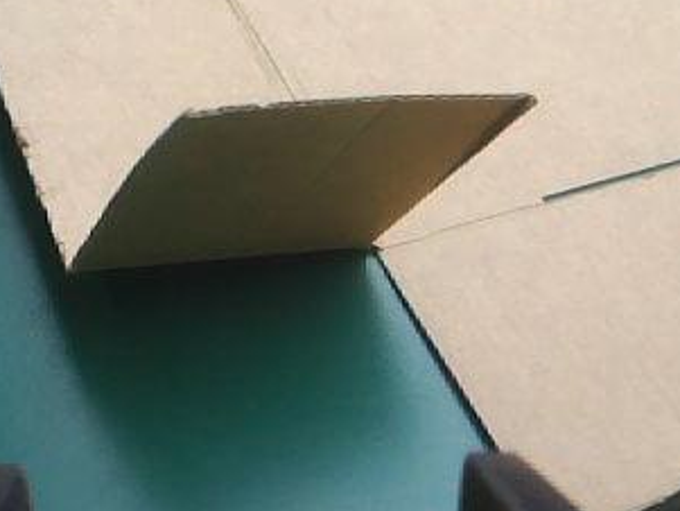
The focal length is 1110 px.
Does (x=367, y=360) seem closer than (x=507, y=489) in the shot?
No

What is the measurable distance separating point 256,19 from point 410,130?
0.147m

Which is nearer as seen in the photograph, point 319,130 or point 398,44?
point 319,130

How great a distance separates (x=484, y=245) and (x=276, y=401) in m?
0.084

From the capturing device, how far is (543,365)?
0.315m

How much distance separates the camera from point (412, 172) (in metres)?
0.291

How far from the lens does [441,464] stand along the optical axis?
29.2 centimetres

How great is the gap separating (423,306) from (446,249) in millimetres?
23

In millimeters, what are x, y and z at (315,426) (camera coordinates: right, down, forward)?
(-7, 45, 295)

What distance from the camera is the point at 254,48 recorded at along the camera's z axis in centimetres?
38.6

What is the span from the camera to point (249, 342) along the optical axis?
31.0 cm

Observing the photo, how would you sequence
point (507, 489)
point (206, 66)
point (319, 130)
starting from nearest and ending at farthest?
point (507, 489) < point (319, 130) < point (206, 66)

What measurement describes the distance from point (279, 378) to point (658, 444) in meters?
0.100

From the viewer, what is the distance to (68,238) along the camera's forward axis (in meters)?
0.300

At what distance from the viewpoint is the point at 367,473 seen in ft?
0.945

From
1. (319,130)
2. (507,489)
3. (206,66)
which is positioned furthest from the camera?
(206,66)

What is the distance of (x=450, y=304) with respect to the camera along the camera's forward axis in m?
0.325

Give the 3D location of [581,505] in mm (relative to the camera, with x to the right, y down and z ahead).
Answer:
(60, 62, 287)

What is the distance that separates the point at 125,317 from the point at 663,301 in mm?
154

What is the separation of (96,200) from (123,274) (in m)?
0.023

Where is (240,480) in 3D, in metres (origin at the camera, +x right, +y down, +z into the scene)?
(-0.025, 0.057, 0.283)

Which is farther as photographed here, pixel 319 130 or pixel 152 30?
pixel 152 30

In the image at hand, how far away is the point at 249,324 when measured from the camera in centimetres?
31.4
